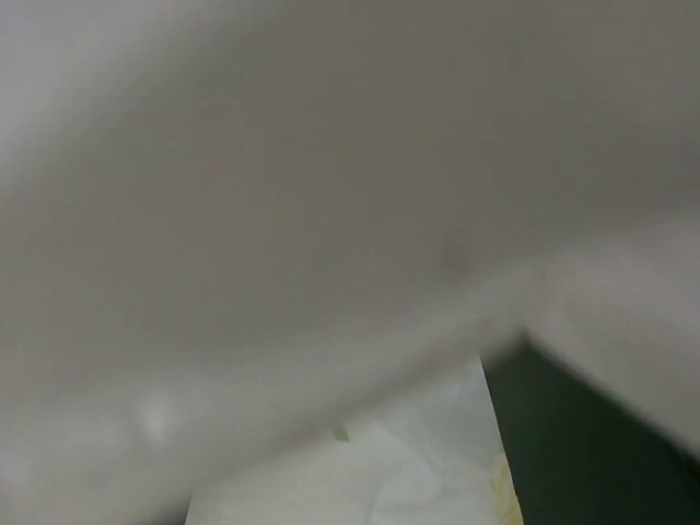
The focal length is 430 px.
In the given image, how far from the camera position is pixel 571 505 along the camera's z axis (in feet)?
0.281

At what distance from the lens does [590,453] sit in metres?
0.078

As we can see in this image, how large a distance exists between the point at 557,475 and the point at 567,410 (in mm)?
16

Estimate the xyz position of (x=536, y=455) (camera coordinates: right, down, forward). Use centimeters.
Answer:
(4.3, 4.5, 10.1)

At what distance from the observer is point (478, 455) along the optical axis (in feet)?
0.610

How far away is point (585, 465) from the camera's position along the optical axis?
7.9 centimetres

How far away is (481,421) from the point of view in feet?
0.616

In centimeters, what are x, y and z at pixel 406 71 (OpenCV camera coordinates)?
(2.6, -9.7, 21.2)

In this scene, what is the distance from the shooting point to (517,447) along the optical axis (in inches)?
4.40

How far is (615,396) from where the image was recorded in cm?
7.4

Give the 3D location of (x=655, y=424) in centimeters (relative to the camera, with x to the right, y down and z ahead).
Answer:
(4.3, 2.3, 6.1)

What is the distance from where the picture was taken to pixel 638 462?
0.064 meters

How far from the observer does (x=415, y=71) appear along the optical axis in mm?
211
